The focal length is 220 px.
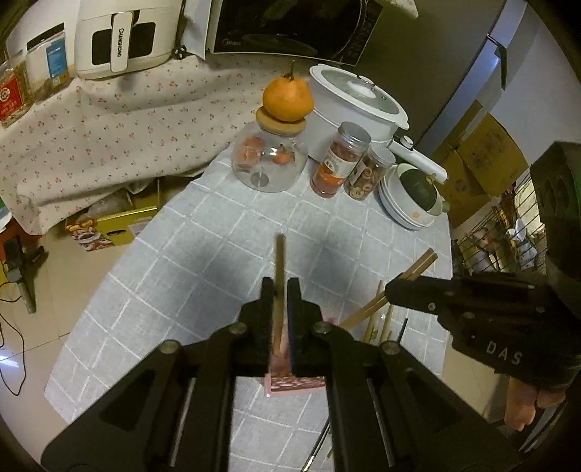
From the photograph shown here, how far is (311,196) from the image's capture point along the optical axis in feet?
1.397

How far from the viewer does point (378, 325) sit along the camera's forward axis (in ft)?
1.060

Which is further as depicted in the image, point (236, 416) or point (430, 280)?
point (236, 416)

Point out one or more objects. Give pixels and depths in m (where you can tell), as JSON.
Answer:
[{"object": "bamboo chopstick", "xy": [278, 268]}, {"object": "pink holder box", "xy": [296, 385], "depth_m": 0.172}, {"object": "grey checked tabletop", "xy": [203, 254], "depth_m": 0.311}]

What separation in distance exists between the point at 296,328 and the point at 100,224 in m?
0.552

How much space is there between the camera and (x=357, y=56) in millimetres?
491

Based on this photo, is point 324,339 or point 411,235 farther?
point 411,235

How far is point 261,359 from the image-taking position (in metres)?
0.067

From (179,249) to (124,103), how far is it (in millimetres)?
336

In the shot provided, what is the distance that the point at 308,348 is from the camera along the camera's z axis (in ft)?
0.236

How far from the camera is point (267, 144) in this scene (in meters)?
0.339

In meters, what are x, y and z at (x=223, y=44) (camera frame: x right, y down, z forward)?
(-0.110, -0.354, 0.309)

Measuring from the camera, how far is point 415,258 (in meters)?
0.420

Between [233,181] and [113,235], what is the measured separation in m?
0.369

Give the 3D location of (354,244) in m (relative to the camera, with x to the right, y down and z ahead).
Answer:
(0.137, 0.029, 0.394)

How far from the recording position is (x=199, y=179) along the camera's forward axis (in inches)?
14.91

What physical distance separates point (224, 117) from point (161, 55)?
9.46 inches
